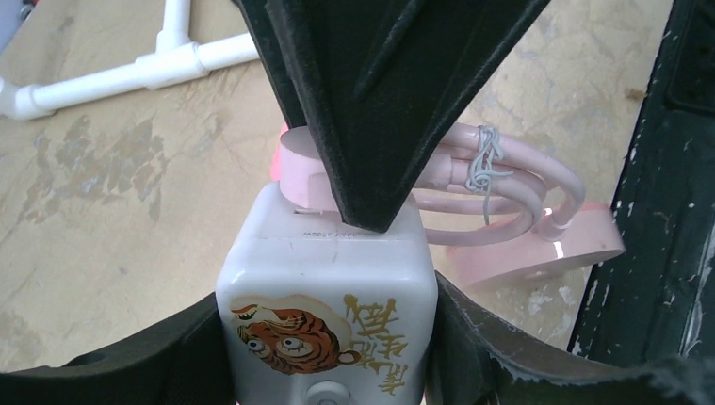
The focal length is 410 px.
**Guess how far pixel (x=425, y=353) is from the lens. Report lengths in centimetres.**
10.8 centimetres

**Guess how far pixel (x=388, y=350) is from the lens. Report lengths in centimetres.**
10.5 centimetres

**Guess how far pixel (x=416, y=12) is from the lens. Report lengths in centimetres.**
7.9 centimetres

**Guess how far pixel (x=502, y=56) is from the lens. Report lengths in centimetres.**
8.4 centimetres

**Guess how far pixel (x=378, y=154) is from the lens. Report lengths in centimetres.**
9.5 centimetres

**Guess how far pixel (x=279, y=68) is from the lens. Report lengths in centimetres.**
11.8 centimetres

